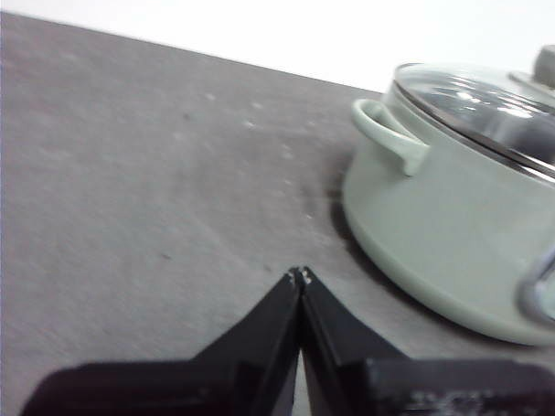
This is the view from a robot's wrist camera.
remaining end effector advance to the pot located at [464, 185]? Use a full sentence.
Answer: Along the tool axis, the pot located at [464, 185] sits beyond the tool tip by 134 millimetres.
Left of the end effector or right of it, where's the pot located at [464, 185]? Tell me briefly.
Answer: The pot located at [464, 185] lies to the gripper's right.
